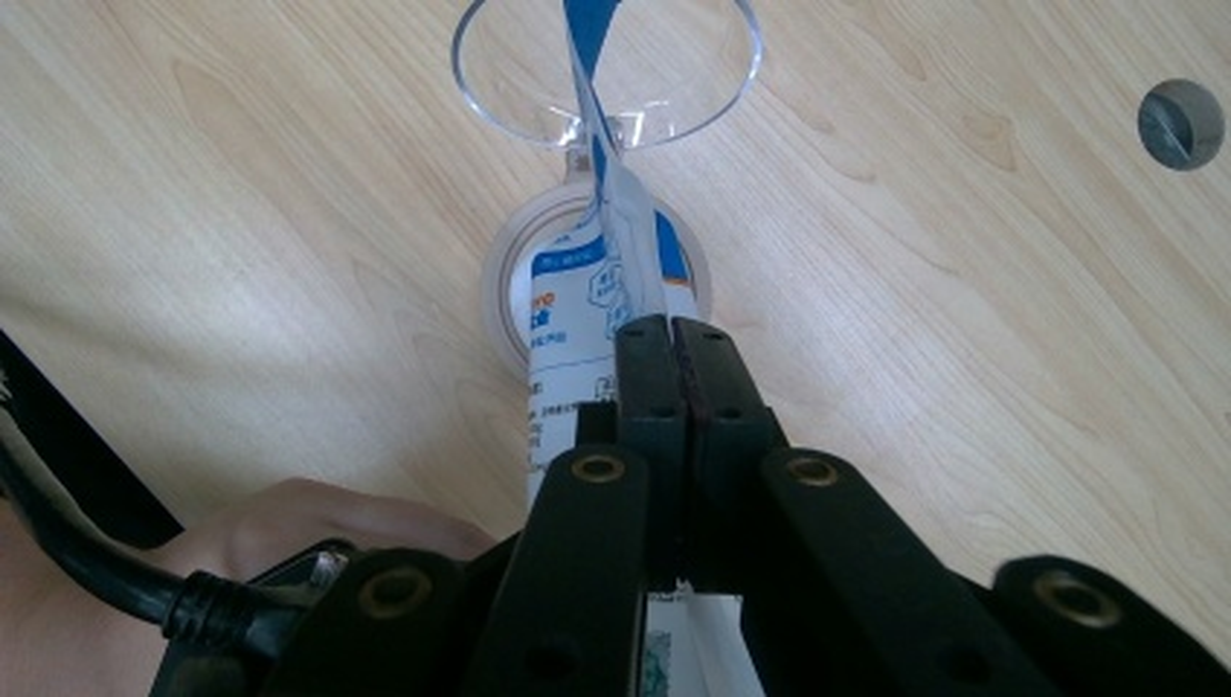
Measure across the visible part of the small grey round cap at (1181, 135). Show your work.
Actual span ≈ 4.8 cm
Edges: (1181, 79), (1181, 169)
Span in pixels = 169 - 79 = 90 px
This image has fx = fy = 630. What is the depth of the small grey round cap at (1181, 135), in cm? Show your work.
Depth = focal length · actual span / span in pixels = 630 · 4.8 / 90 = 33.6 cm
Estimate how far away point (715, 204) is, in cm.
31.4
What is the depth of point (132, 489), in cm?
29.7
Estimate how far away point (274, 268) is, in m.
0.297
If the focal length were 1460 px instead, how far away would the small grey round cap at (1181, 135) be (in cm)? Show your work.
Depth = focal length · actual span / span in pixels = 1460 · 4.8 / 90 = 77.9 cm
